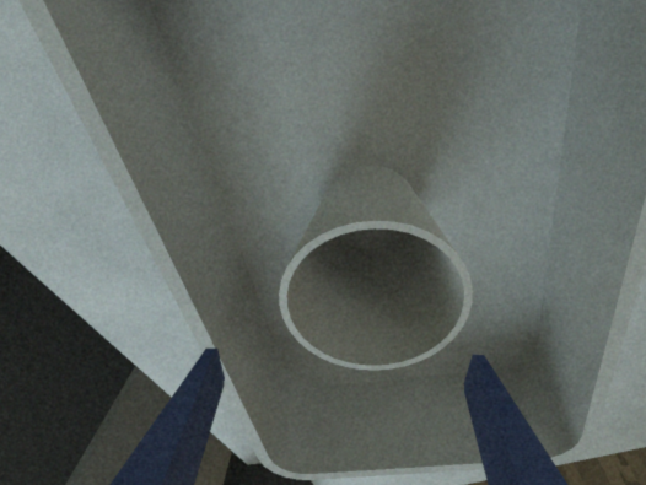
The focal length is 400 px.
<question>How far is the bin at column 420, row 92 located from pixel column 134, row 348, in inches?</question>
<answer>10.0 inches</answer>
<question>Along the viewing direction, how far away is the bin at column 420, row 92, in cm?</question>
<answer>18.6 centimeters</answer>
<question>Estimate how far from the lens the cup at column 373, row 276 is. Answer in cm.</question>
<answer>20.9 centimeters</answer>
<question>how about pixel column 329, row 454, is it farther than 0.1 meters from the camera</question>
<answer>Yes</answer>
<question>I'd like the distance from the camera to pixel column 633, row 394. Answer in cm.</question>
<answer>28.5 centimeters</answer>
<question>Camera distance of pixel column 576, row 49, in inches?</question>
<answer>6.7 inches</answer>
